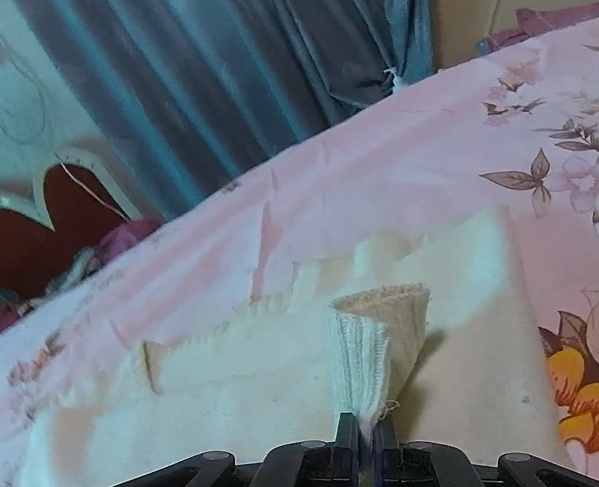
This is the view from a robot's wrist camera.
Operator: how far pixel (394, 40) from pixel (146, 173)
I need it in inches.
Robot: Close to 38.6 inches.
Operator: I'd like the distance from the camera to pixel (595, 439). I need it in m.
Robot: Estimated at 0.121 metres.
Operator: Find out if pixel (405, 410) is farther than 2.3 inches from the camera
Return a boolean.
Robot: true
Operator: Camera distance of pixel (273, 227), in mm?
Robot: Its depth is about 363 millimetres.
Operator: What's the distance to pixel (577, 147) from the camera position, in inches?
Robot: Looks like 9.8 inches.
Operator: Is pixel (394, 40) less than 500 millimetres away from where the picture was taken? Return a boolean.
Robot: false
